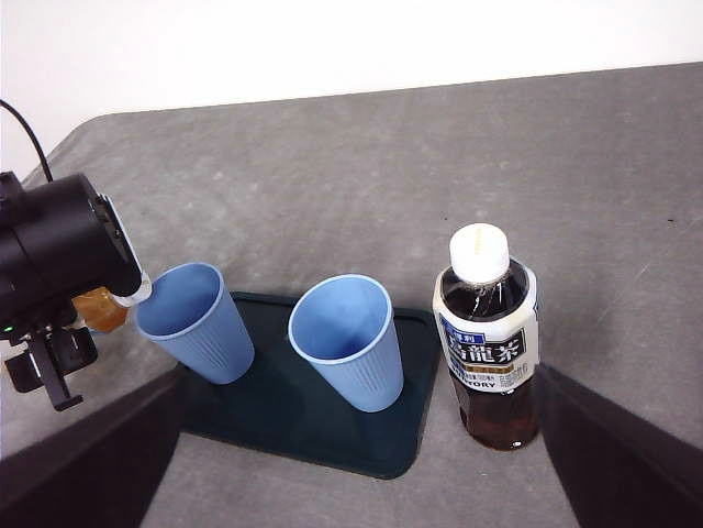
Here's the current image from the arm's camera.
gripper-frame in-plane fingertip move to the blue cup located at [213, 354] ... 5.2 inches left, 6.6 inches down
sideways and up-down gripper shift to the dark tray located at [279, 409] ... 2.9 inches left, 8.6 inches down
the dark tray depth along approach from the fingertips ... 10.7 inches
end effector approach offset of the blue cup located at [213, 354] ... 11.1 inches
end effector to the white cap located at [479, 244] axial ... 5.7 inches
